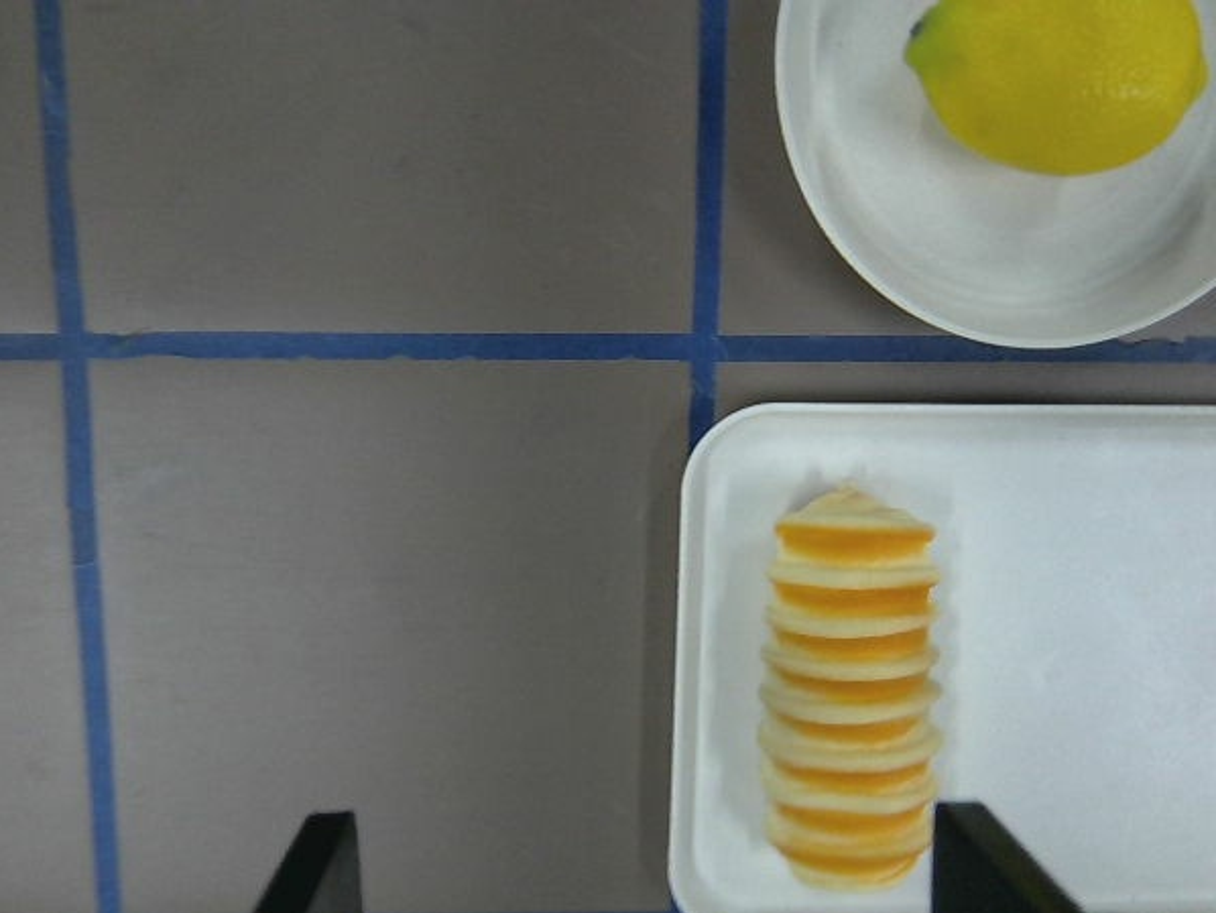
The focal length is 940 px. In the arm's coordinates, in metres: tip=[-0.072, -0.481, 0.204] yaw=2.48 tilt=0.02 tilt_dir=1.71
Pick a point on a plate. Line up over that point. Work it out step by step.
Plate: pixel (1074, 513)
Going straight down, the gripper lands at: (593, 575)
Gap right in the picture ≈ 0.192 m
Gap up in the picture ≈ 0.022 m
Picture right, in the arm's axes = (cos(yaw), sin(yaw)) = (cos(2.48), sin(2.48)) = (-0.789, 0.614)
Picture up, in the arm's axes = (-sin(yaw), cos(yaw)) = (-0.614, -0.789)
Move = gap right * picture right + gap up * picture up = 0.192 * (-0.789, 0.614) + 0.022 * (-0.614, -0.789) = (-0.165, 0.101) m
Target = tip + move = (-0.072, -0.481) + (-0.165, 0.101) = (-0.237, -0.380) m
Length of the move = sqrt((-0.165)^2 + 0.101^2) = 0.193 m
Lined up already (within 0.02 m)? 0.193 >= 0.02, so no
